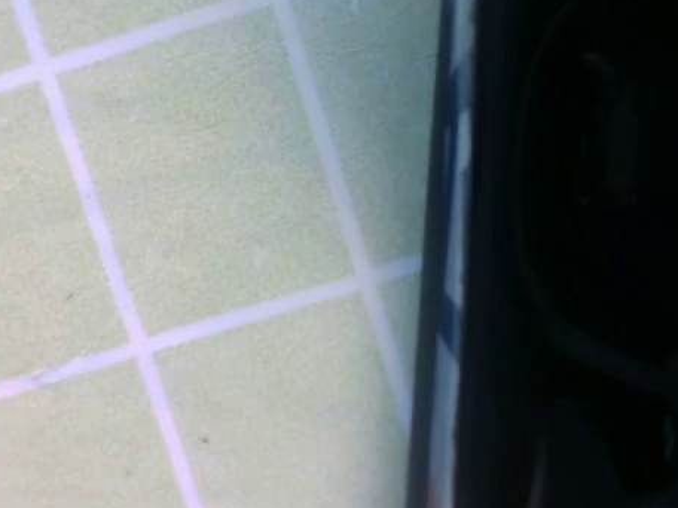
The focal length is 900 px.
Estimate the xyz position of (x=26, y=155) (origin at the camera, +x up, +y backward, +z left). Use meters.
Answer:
(0.016, -0.152, 0.051)

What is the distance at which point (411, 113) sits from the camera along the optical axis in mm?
148

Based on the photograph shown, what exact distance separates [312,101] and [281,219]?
20 mm

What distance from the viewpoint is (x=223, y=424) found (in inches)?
6.02

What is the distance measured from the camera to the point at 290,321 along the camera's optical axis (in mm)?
151

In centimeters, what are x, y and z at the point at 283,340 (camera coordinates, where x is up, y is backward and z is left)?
(-1.5, -15.2, 0.9)

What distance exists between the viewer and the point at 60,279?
15.3 cm

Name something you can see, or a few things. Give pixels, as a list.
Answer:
- case wall (442, 367)
- glasses (588, 217)

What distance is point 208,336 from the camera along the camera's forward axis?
0.152 metres

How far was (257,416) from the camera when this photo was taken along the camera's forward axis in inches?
6.01

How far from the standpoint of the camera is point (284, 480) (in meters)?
0.153

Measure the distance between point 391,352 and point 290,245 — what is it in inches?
0.97

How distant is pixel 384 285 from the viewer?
150mm

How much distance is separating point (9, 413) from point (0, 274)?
0.078ft

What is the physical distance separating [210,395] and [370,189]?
0.145 ft
